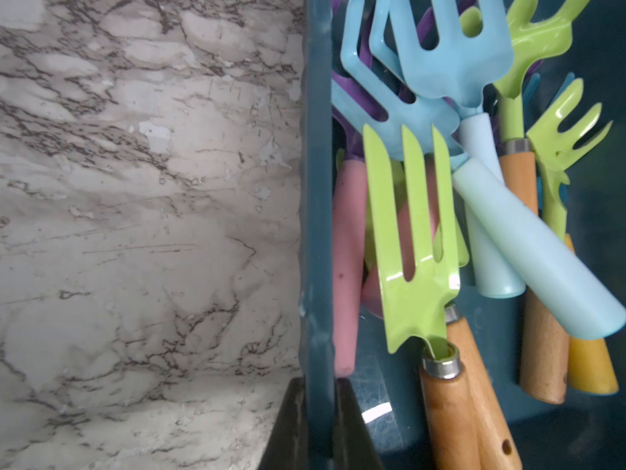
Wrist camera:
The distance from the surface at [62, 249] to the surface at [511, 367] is 0.26 meters.
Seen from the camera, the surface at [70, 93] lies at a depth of 0.13 meters.
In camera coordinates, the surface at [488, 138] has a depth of 0.14 meters.
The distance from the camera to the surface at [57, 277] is 0.12 meters.
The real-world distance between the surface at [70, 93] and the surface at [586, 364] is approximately 0.32 meters.
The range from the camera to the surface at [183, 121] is 0.14 meters.
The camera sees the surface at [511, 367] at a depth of 0.17 meters.
